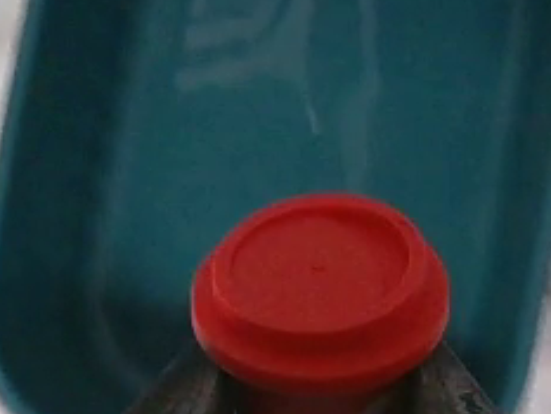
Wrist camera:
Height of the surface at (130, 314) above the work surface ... 0 cm.
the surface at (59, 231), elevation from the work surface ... 3 cm.
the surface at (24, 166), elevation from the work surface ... 6 cm.
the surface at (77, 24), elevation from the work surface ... 5 cm.
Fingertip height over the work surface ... 18 cm.
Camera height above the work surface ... 33 cm.
